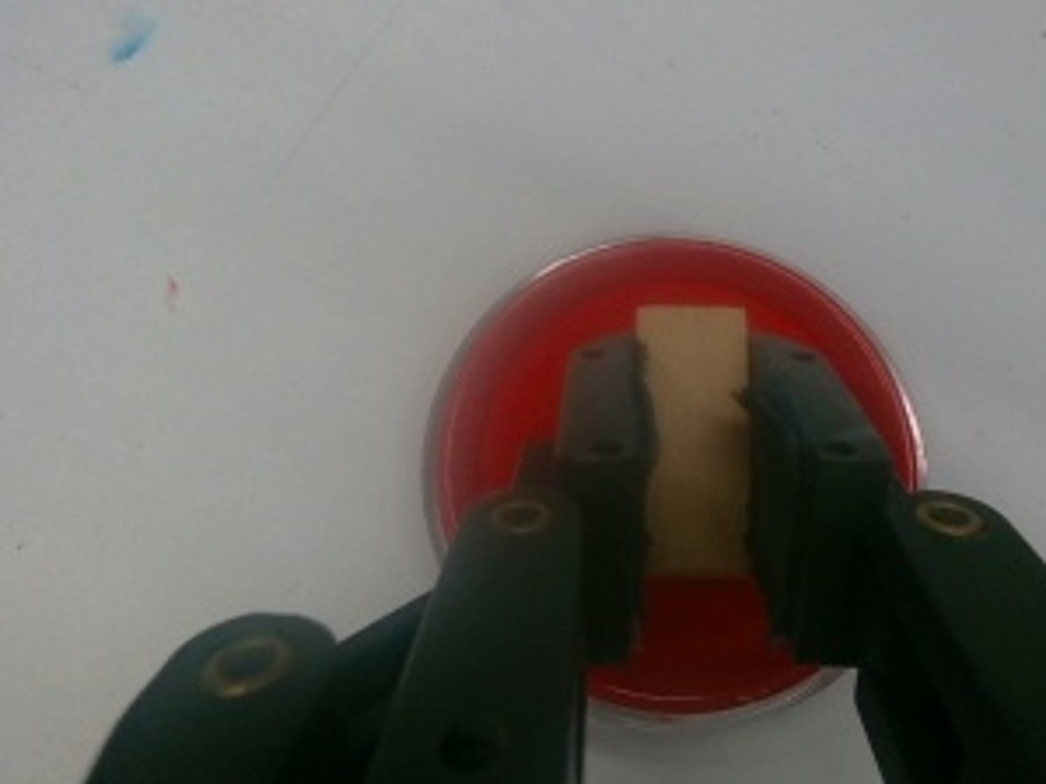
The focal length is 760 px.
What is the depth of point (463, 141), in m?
0.15
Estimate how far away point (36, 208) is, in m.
0.15
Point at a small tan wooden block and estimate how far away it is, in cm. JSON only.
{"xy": [694, 337], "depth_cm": 9.8}
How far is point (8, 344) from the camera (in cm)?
13.9
